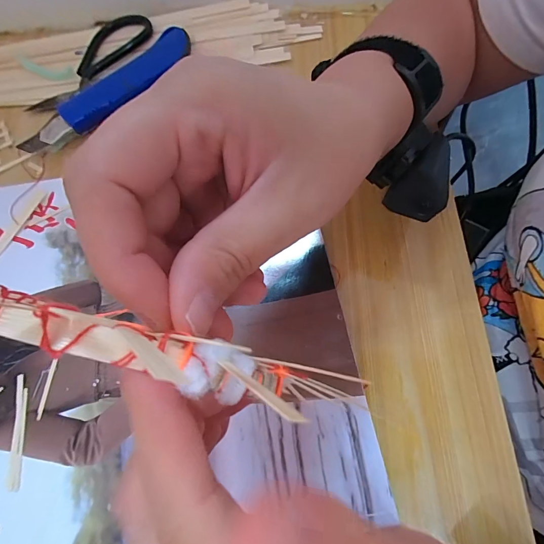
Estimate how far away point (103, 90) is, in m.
0.29
